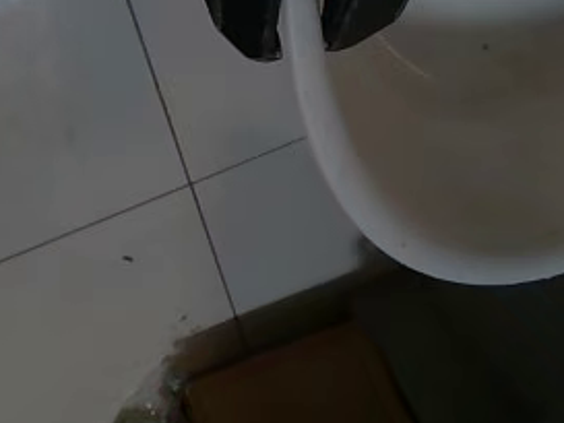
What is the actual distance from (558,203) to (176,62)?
0.698 metres

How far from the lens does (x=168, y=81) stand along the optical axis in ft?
2.694

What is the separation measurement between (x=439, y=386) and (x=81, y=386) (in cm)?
43.3

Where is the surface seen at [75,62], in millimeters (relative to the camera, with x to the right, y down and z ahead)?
(-199, -143, 769)

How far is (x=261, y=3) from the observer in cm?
8.5

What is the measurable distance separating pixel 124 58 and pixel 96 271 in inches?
10.41

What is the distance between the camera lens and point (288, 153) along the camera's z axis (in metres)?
0.936

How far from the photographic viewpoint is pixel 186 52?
81.1cm

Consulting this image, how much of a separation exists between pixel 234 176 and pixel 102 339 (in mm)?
262

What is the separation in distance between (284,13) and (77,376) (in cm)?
98.7

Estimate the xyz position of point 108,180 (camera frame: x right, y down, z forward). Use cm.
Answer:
(-18.4, -3.3, 86.2)

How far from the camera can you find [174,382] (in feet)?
3.554

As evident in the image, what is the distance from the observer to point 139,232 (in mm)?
918

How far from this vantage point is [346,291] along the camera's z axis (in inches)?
43.69

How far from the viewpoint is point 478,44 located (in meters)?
0.156

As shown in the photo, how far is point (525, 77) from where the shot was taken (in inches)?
6.16

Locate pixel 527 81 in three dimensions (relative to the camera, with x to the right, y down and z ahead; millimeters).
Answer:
(46, -25, 156)

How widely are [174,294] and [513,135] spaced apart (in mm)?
869
